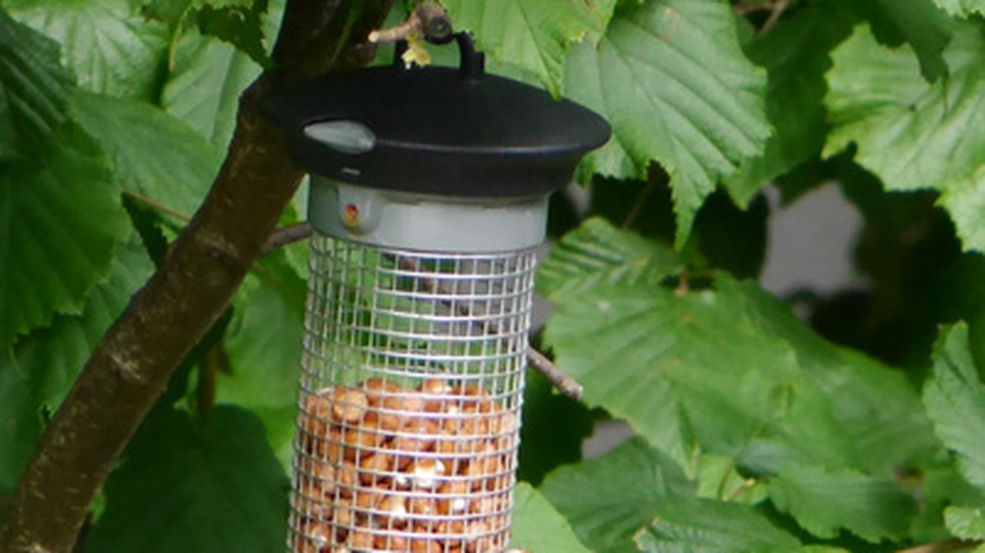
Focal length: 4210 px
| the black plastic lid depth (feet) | 3.6 |
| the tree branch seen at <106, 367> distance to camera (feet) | 4.1 |
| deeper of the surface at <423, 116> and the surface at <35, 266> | surface at <35, 266> |
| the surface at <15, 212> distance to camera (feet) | 4.4 |
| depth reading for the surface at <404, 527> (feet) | 4.0 |
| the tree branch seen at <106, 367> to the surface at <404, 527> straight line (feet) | 0.3 |
